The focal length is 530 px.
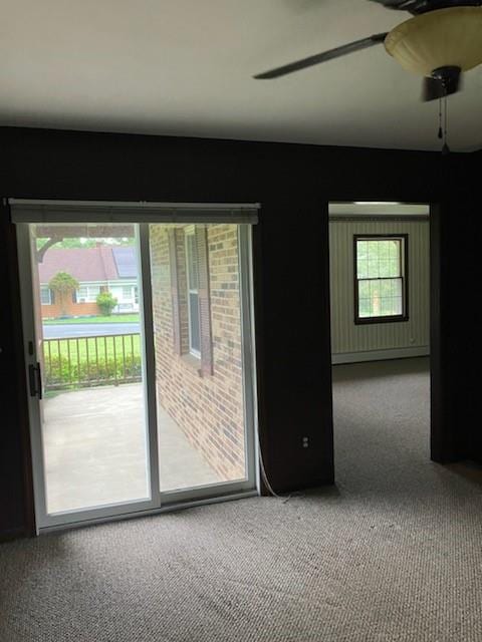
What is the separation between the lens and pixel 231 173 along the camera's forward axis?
3.42m

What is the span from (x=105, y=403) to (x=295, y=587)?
5.37ft

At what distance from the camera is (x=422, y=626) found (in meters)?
2.27

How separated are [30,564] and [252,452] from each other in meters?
1.52

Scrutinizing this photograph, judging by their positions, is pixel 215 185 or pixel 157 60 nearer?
pixel 157 60

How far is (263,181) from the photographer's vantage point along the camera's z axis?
11.5 feet

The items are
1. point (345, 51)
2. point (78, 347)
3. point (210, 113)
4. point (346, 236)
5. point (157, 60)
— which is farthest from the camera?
point (346, 236)

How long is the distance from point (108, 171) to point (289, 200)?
1197 millimetres

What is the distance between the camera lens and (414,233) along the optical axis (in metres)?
8.70

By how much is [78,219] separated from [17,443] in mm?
1363

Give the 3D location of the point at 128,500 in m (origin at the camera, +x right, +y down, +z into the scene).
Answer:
(-0.74, 1.17, 3.45)

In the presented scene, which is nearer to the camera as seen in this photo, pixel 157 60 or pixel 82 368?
pixel 157 60

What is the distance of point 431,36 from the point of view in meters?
1.37

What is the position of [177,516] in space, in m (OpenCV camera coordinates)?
(-0.41, 1.25, 3.39)

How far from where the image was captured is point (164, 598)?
8.29 ft

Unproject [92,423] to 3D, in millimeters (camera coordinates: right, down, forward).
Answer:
(-968, 673, 3463)

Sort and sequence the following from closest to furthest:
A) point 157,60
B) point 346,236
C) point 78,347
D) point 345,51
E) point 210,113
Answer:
1. point 345,51
2. point 157,60
3. point 210,113
4. point 78,347
5. point 346,236

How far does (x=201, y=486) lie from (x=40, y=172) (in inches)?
88.5

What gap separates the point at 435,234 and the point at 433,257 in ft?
0.57

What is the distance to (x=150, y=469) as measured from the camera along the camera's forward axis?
348 cm

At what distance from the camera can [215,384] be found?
378cm

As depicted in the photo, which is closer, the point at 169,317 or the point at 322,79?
the point at 322,79

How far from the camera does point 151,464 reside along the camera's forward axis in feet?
11.4
